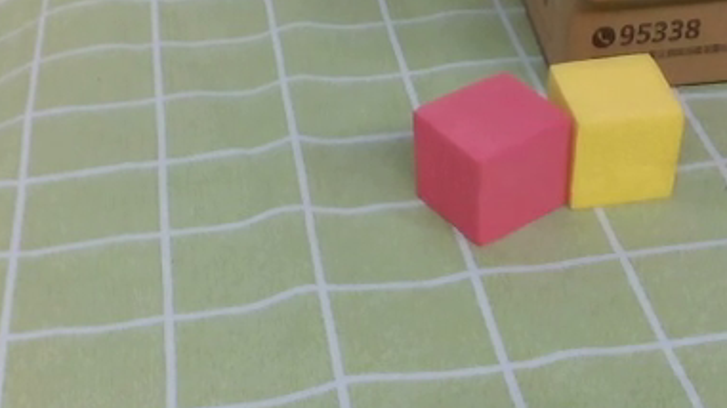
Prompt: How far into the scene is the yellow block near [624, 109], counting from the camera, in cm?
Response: ~37.7 cm

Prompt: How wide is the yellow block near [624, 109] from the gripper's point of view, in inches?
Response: ~1.5 in

